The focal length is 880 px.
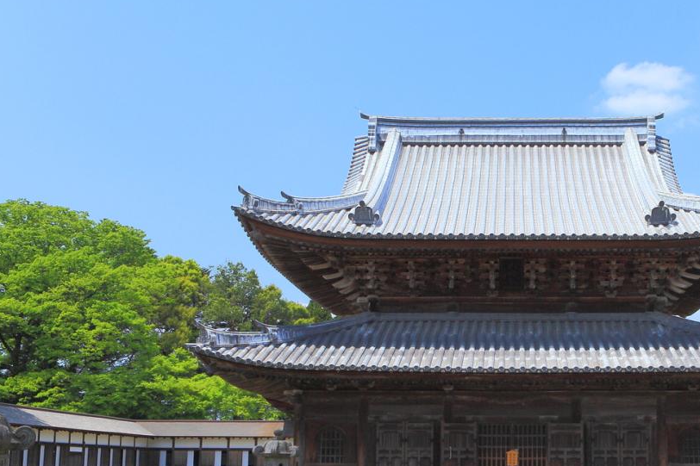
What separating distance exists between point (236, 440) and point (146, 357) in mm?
7749

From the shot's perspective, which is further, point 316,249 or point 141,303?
point 141,303

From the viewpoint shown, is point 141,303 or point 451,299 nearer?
point 451,299

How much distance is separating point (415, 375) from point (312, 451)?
4404 millimetres

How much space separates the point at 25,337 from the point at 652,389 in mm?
40904

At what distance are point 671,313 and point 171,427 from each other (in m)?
35.1

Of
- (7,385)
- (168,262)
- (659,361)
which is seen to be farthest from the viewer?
(168,262)

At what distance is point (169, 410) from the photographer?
59.8 meters

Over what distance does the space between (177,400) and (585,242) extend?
130ft

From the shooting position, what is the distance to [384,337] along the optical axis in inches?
1032

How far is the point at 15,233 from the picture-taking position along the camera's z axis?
2229 inches

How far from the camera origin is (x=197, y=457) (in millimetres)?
55324

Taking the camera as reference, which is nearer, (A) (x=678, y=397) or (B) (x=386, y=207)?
(A) (x=678, y=397)

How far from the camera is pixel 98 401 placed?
5452 cm

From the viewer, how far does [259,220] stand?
85.5ft

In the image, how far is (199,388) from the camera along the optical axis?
58230mm

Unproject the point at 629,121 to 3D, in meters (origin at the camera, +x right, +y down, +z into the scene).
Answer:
(11.02, -4.46, 33.72)

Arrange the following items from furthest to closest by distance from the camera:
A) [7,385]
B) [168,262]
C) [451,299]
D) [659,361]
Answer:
[168,262]
[7,385]
[451,299]
[659,361]

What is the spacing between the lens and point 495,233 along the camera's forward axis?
26.0 meters

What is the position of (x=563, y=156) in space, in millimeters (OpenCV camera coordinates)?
(8260, -2992, 33419)

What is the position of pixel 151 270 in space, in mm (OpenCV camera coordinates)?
(-12873, 2624, 61071)

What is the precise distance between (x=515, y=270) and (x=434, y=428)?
5547 mm

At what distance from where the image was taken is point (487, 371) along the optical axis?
23.2 m
